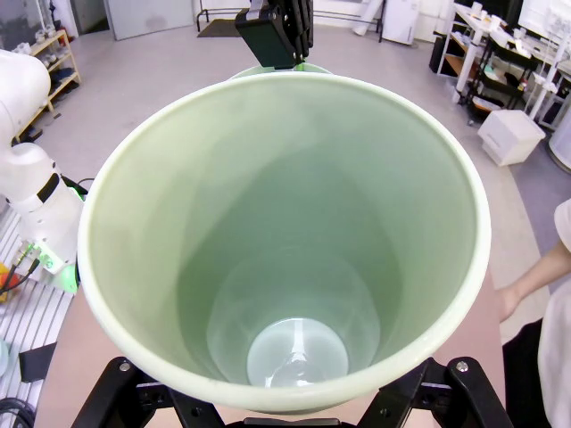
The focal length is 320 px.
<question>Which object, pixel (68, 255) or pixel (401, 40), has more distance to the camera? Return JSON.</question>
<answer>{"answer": "pixel (401, 40)"}</answer>
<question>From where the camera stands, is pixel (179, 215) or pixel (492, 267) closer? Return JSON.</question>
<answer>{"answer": "pixel (179, 215)"}</answer>
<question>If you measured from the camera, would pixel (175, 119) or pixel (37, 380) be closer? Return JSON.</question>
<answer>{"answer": "pixel (175, 119)"}</answer>
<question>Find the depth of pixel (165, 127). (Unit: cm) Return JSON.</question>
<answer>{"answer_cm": 10.2}</answer>
